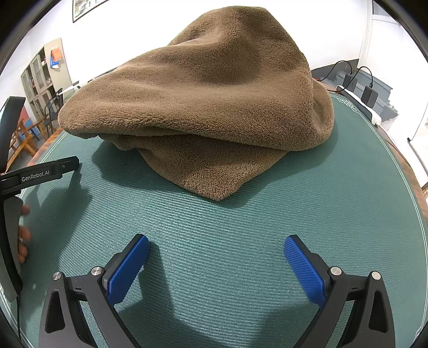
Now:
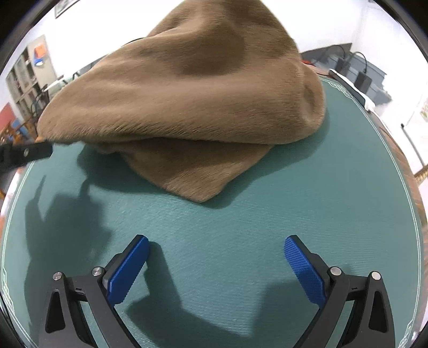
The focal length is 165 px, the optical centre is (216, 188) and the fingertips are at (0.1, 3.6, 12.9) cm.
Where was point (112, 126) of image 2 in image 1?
[136, 119]
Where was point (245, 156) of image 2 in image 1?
[260, 159]
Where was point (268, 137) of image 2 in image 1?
[282, 142]
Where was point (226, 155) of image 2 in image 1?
[243, 157]
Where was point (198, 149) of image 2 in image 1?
[217, 149]
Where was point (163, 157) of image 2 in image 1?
[181, 155]
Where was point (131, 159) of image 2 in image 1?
[149, 156]
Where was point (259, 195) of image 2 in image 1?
[271, 198]
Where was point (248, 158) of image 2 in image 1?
[263, 160]
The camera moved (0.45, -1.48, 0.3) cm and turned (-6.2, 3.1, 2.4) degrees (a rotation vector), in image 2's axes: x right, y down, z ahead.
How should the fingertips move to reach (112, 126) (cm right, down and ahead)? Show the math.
Match in image 1: (136, 119)
Lens distortion: too large to triangulate
Estimated depth ≈ 9.7 cm
Right of the camera ≈ -7.7 cm
Down from the camera ≈ -4.6 cm
From the fingertips = (right, down, depth) - fingertips = (-7.7, -4.6, 9.7) - (0.1, 3.6, 12.9) = (-7.8, -8.2, -3.2) cm
If I closed now, would that point be between the fingertips? no
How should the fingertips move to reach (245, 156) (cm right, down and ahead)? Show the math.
Match in image 1: (260, 159)
Lens distortion: small
Corrected for the turn = (260, 159) rotated by (6.2, -3.1, -2.4) degrees = (250, 139)
Disparity in y = 139 - 156 = -17 px
Pixels from centre = 139 - 188 = -49 px
Depth = (focal length × move down - pixels from centre × move ahead) / disparity = (165 × (-1.48) - (-49) × 0.3) / (-17) = (-244.2 - (-14.7)) / (-17) = -229.5 / (-17) = 13.5 cm
Right of the camera = (x - centre x) × depth / focal length = (245 - 216) × 13.5 / 165 = 2.4 cm
Down from the camera = (y - centre y) × depth / focal length = (156 - 188) × 13.5 / 165 = -2.6 cm
From the fingertips = (right, down, depth) - fingertips = (2.4, -2.6, 13.5) - (0.1, 3.6, 12.9) = (2.3, -6.2, 0.6) cm
If I closed now, would that point be between the fingertips? no
